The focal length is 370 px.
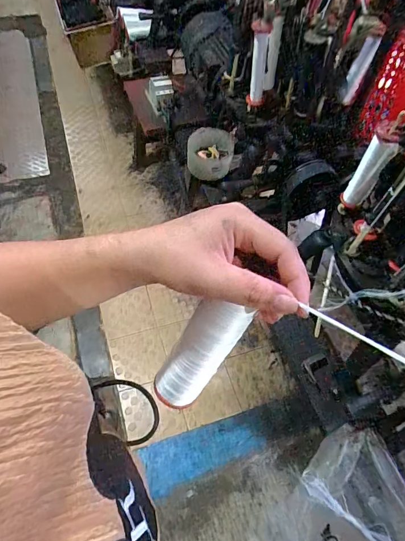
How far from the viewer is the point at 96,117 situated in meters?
1.983

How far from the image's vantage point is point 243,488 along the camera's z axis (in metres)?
1.183

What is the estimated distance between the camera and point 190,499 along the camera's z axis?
118.0 centimetres

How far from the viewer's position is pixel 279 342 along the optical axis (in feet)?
4.643

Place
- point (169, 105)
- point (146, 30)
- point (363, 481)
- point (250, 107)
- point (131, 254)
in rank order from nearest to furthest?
point (131, 254), point (363, 481), point (250, 107), point (169, 105), point (146, 30)

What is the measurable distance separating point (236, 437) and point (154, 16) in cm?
144.3

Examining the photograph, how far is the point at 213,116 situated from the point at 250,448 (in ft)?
3.538

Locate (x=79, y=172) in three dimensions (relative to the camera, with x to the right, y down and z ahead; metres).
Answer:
(-0.658, -0.523, 1.990)

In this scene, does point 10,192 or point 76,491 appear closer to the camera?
point 76,491

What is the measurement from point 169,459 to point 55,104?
1894mm

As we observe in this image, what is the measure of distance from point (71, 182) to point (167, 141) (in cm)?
51.8

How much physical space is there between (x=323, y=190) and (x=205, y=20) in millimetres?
611

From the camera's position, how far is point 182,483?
119.3cm

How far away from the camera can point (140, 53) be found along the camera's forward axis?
142.5 centimetres

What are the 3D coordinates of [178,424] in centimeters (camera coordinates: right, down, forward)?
(-8.4, 54.3, 133.4)

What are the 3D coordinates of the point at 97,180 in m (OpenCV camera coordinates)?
(-0.567, -0.487, 2.004)

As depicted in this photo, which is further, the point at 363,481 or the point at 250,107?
the point at 250,107

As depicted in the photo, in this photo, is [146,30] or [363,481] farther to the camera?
[146,30]

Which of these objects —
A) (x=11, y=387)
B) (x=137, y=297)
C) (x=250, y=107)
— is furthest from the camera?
(x=137, y=297)

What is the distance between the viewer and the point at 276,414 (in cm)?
131.0

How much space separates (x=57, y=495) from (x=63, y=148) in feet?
6.930

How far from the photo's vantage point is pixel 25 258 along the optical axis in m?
0.313

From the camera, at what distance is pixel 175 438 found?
1.269 metres
